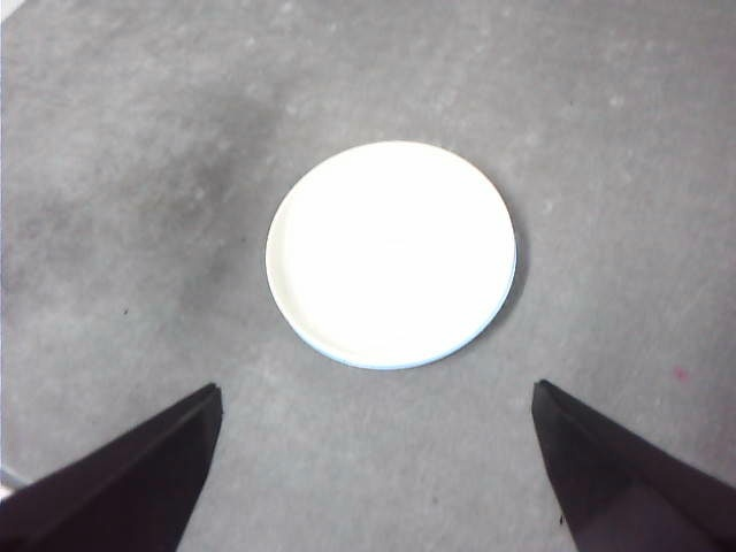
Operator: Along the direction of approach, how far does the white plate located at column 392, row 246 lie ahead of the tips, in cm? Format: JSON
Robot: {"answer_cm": 32.6}
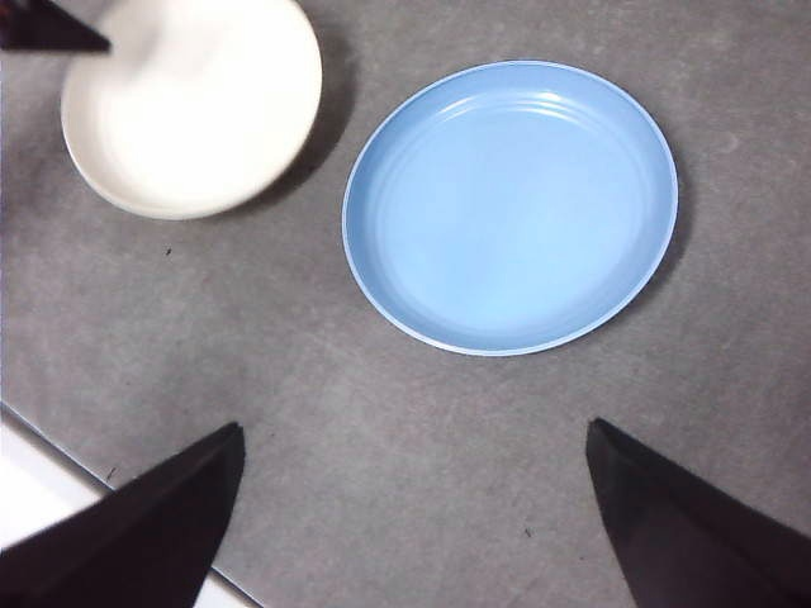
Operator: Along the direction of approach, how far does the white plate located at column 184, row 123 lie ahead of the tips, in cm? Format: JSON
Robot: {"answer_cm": 37.1}
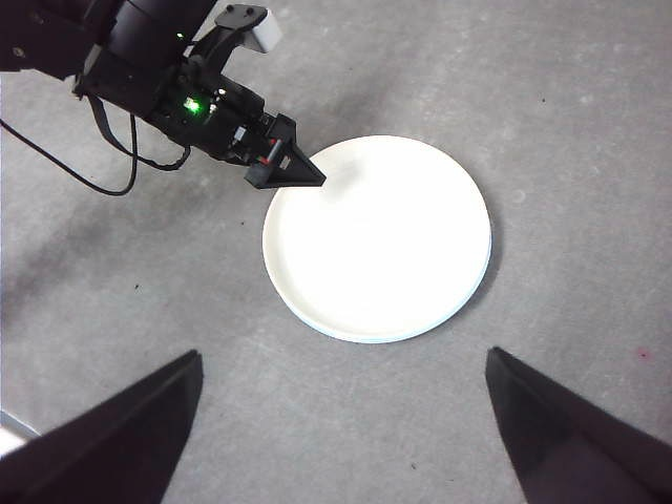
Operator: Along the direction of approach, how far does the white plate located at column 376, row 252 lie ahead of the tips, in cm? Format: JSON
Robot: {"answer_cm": 30.6}
